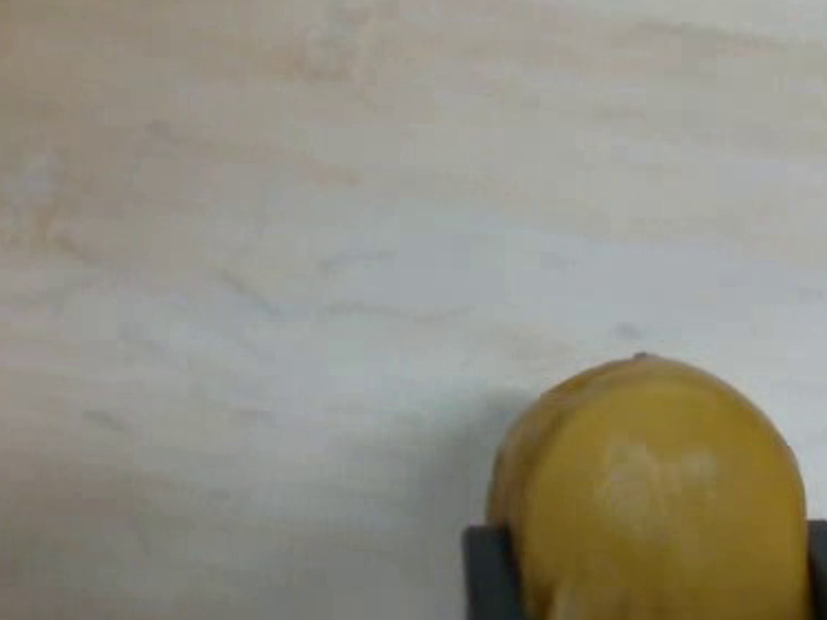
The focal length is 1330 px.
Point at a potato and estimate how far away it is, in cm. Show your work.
Location: (664, 579)
Edges: (523, 598), (808, 569)
Apparent size = sqrt((808 - 523)**2 + (598 - 569)**2) = 286 px
Real size ~ 3.7 cm
Distance = focal length * real size / apparent size = 1330 * 3.7 / 286 = 17.2 cm
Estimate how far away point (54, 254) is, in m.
0.290
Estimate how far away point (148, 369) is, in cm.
28.5
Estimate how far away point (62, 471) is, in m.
0.282
